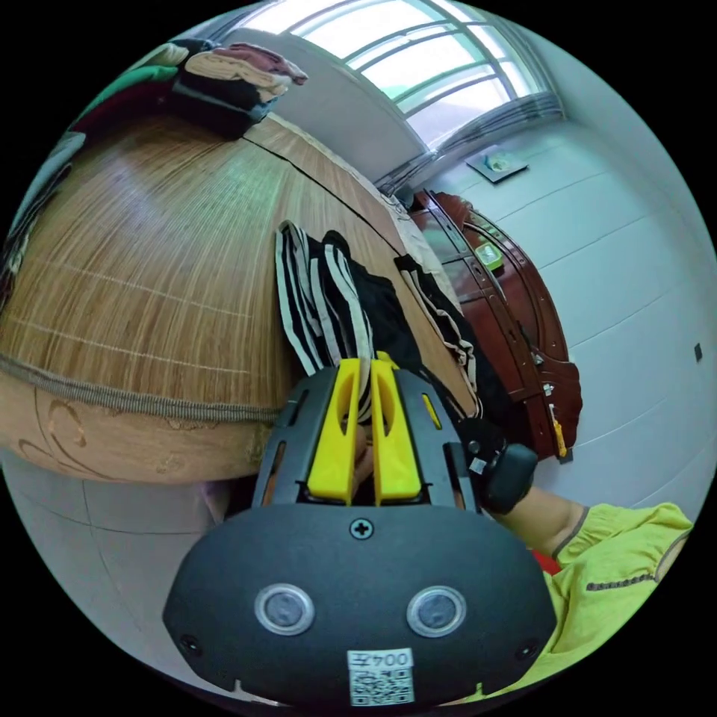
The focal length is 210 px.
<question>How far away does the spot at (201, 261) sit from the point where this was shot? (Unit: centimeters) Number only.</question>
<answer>17.0</answer>
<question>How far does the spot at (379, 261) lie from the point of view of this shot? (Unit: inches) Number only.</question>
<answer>22.3</answer>
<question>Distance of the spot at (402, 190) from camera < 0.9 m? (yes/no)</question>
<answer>No.</answer>
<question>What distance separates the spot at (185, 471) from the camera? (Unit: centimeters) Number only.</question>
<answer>13.2</answer>
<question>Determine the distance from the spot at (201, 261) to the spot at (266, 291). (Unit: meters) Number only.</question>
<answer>0.085</answer>
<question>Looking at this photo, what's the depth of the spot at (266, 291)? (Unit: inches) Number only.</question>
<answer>8.9</answer>
